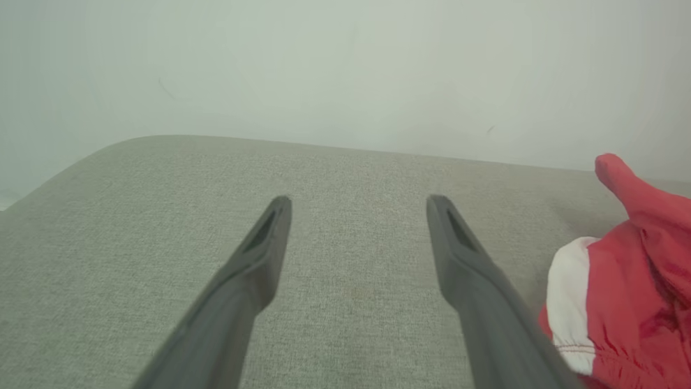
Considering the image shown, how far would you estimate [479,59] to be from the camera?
1.843 ft

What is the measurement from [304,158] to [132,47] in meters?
0.396

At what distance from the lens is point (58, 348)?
193 mm

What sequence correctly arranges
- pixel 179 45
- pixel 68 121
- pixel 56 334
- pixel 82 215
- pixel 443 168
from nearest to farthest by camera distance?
pixel 56 334, pixel 82 215, pixel 443 168, pixel 179 45, pixel 68 121

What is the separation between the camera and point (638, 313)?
0.207m

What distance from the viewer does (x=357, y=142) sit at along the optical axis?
25.00 inches

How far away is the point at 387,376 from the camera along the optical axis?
192mm

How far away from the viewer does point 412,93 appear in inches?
23.31

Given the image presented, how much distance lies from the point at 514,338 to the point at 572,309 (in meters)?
0.169

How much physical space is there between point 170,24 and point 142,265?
18.31 inches

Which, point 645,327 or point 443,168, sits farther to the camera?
point 443,168

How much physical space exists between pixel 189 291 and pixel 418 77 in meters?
0.497

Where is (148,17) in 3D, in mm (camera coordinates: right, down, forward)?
(-318, -286, 545)

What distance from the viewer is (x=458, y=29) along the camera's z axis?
1.781ft

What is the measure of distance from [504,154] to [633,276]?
1.458 feet

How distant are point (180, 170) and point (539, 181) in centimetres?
42.9

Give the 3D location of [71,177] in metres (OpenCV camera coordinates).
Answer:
(-0.298, -0.018, 0.367)

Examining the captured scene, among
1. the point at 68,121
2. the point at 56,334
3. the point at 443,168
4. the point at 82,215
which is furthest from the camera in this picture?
the point at 68,121

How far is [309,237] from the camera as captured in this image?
0.282 m

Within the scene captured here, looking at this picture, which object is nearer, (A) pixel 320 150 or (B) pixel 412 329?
(B) pixel 412 329

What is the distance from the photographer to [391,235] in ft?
0.951

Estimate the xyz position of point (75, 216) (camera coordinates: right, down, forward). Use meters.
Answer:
(-0.240, 0.020, 0.299)

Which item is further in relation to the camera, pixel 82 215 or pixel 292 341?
pixel 82 215
